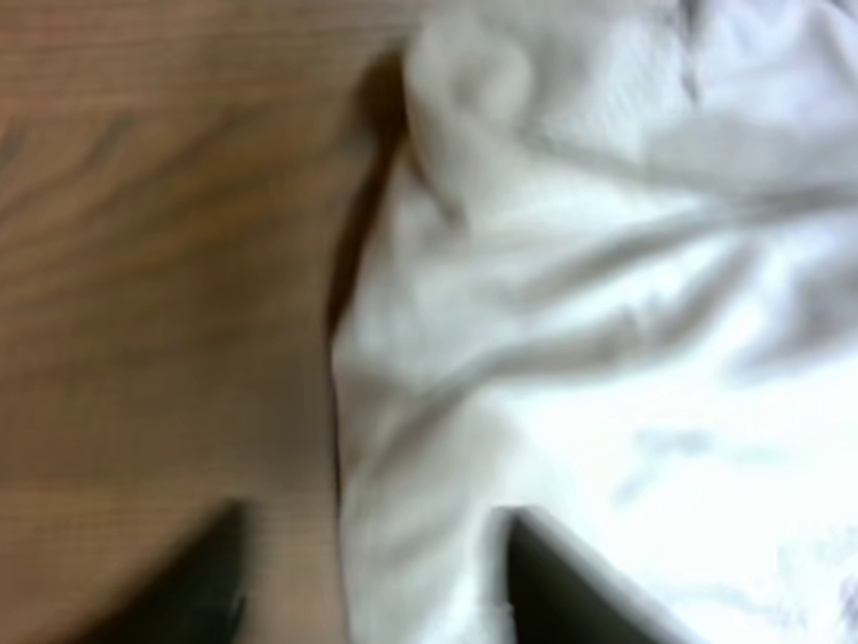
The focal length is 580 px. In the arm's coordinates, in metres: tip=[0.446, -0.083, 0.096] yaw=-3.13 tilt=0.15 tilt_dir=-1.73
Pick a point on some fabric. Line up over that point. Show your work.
Fabric: pixel (640, 346)
Spot straight below the gripper: (367, 330)
Gap right in the picture ≈ 0.088 m
Gap up in the picture ≈ -0.001 m
Picture right, in the arm's axes = (cos(yaw), sin(yaw)) = (cos(-3.13), sin(-3.13)) = (-1.000, -0.012)
Picture up, in the arm's axes = (-sin(yaw), cos(yaw)) = (0.012, -1.000)
Move = gap right × picture right + gap up × picture up = 0.088 × (-1.000, -0.012) + (-0.001) × (0.012, -1.000) = (-0.088, 0.000) m
Goal = tip + move = (0.446, -0.083) + (-0.088, 0.000) = (0.358, -0.083) m
Length of the move = √((-0.088)² + 0.000²) = 0.088 m
Already lined up (within 0.02 m)? 0.088 ≥ 0.02, so no
